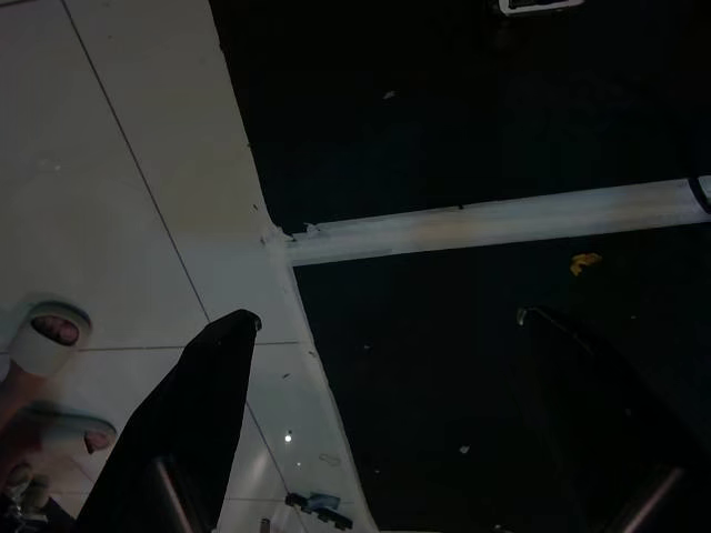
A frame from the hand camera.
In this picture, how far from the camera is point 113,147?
0.666 m
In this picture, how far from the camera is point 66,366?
0.944 m
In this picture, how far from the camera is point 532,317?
0.107 m
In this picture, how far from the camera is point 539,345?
0.103 m
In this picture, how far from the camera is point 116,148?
0.666 m
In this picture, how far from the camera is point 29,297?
0.849 m
